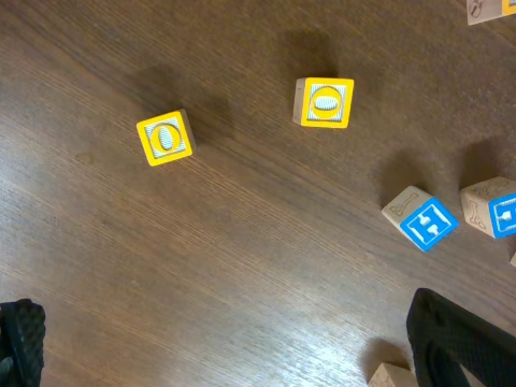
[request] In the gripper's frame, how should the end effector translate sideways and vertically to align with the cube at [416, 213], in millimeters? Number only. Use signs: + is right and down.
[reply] (139, 45)
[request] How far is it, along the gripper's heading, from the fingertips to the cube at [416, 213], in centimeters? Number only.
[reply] 13.8
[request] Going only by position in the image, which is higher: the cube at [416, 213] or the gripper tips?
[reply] the cube at [416, 213]
